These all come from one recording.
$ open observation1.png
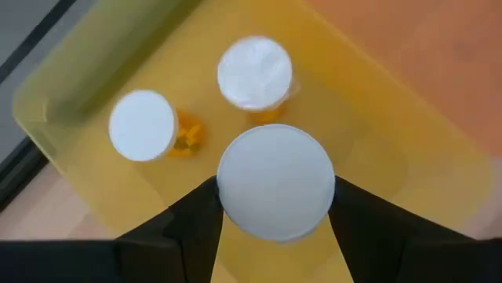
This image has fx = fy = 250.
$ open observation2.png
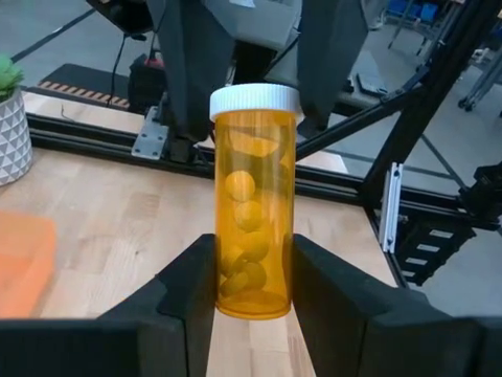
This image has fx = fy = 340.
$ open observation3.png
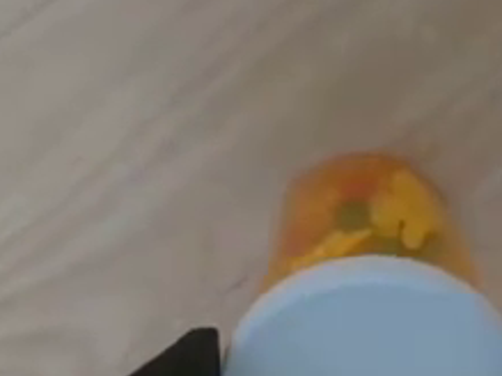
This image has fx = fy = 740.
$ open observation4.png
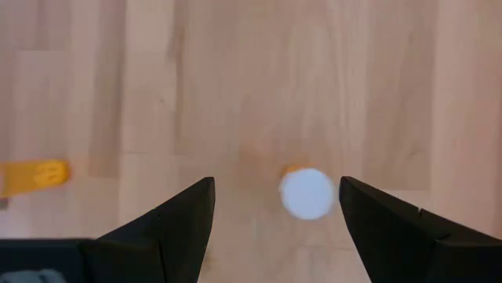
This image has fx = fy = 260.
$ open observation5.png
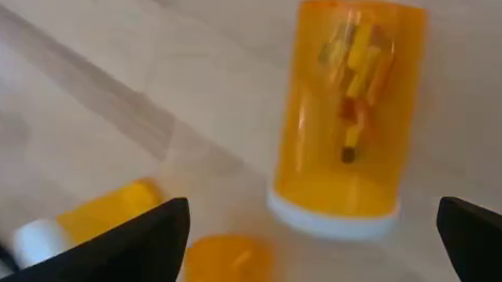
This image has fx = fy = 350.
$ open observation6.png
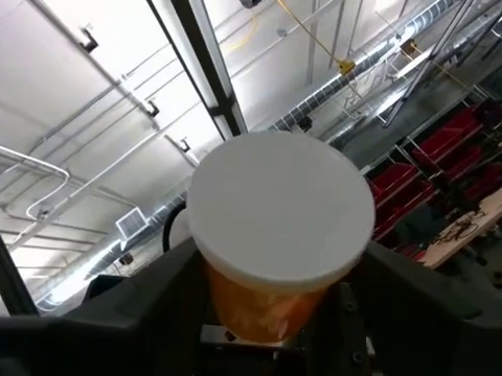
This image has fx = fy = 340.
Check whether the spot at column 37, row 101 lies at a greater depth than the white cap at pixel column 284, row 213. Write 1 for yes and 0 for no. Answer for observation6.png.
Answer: 1
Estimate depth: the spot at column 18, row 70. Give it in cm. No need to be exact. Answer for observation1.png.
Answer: around 26 centimeters
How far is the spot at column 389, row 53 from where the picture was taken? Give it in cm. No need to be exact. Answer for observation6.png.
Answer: around 420 centimeters
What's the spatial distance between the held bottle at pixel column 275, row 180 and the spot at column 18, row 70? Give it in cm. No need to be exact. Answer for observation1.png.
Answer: around 31 centimeters
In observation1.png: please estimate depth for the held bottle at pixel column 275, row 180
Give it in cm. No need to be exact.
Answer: around 10 centimeters
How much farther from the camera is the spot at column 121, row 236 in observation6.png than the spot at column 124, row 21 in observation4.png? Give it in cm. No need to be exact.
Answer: 391 centimeters
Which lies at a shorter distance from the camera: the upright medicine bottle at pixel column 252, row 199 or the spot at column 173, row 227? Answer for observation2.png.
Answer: the upright medicine bottle at pixel column 252, row 199
